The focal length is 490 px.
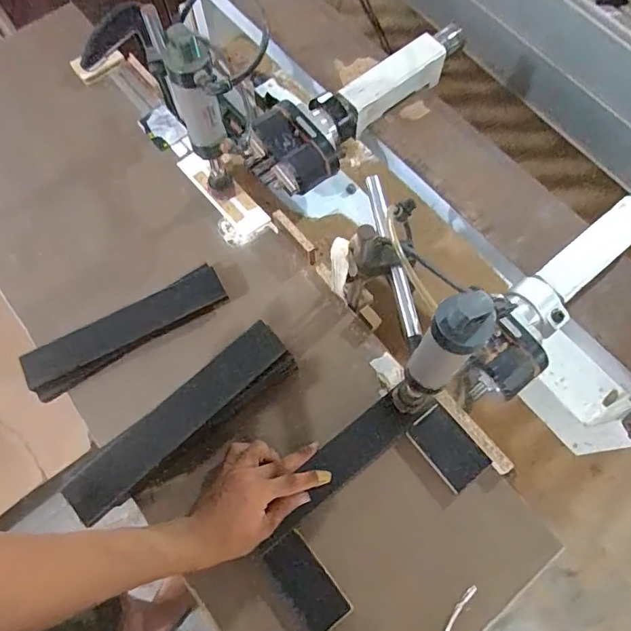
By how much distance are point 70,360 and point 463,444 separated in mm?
535

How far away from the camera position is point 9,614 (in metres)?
0.40

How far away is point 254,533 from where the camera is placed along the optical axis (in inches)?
21.78

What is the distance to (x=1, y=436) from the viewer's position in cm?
145.2

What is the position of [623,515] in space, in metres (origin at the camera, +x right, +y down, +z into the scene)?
(0.895, 0.581, 1.413)

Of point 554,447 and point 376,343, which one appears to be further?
point 554,447

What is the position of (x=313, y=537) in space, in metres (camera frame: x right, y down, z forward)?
(-0.002, 0.274, 0.599)

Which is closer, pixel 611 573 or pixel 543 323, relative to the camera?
pixel 543 323

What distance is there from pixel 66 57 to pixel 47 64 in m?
0.05

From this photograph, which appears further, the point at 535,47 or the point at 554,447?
the point at 554,447

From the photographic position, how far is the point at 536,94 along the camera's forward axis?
56.22 inches

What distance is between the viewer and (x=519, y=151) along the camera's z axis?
198.5cm

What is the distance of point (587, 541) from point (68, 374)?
1442 mm

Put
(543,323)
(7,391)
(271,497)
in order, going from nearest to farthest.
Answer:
(271,497) → (543,323) → (7,391)

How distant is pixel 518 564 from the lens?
59.3 cm

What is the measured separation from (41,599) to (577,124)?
1595 millimetres

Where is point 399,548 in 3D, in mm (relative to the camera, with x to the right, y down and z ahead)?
(104, 286, 596)

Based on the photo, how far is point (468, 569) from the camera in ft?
1.93

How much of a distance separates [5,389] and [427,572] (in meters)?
1.40

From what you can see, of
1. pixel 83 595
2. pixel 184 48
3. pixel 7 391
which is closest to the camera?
pixel 83 595

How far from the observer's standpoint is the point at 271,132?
2.574ft

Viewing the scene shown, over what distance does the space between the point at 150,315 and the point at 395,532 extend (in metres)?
0.43

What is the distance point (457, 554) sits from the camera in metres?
0.59
